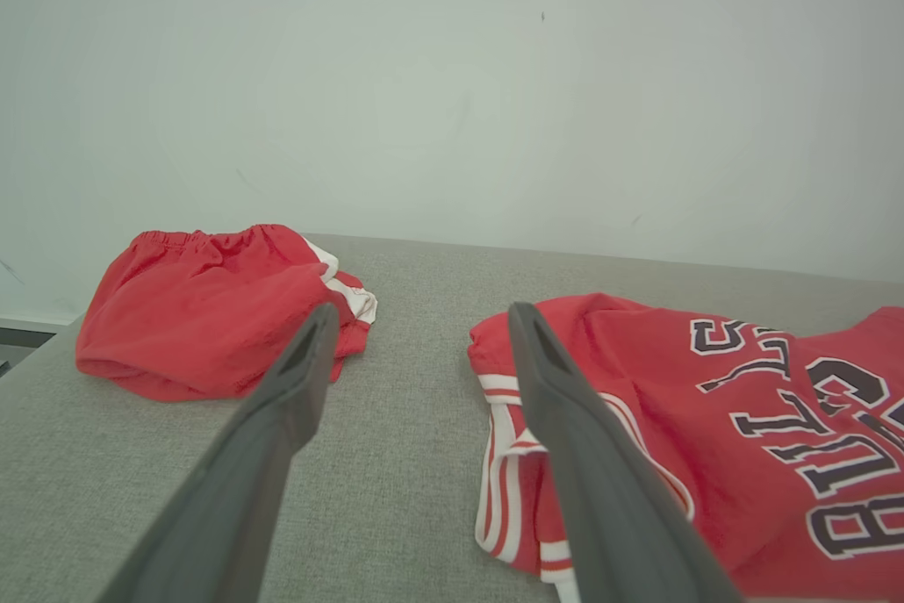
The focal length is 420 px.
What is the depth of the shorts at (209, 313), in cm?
30.3
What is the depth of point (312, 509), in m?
0.202
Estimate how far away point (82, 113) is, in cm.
58.5
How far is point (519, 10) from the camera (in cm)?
50.7
